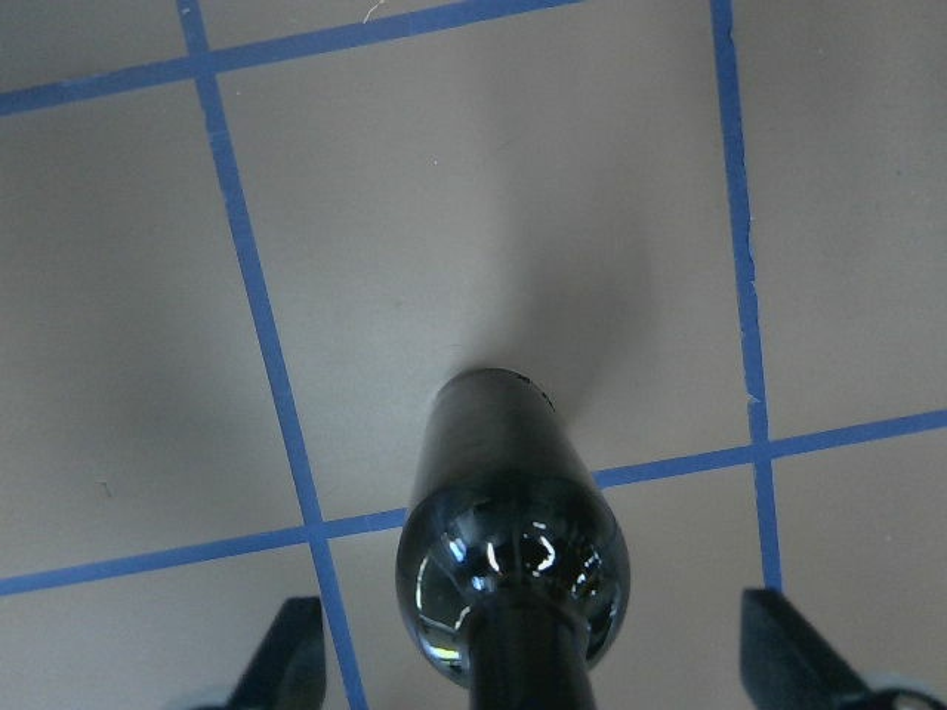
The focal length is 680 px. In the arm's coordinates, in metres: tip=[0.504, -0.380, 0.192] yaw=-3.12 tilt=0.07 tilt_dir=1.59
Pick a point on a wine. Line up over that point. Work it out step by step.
Wine: pixel (511, 487)
Going straight down, the gripper lands at: (520, 552)
Gap right in the image ≈ -0.002 m
Gap up in the image ≈ 0.012 m
Image right, in the arm's axes = (cos(yaw), sin(yaw)) = (cos(-3.12), sin(-3.12)) = (-1.000, -0.022)
Image up, in the arm's axes = (-sin(yaw), cos(yaw)) = (0.022, -1.000)
Move = gap right * image right + gap up * image up = -0.002 * (-1.000, -0.022) + 0.012 * (0.022, -1.000) = (0.002, -0.012) m
Goal = tip + move = (0.504, -0.380) + (0.002, -0.012) = (0.506, -0.392) m
Length of the move = sqrt(0.002^2 + (-0.012)^2) = 0.012 m
Lined up before the move (within 0.02 m)? 0.012 < 0.02, so yes
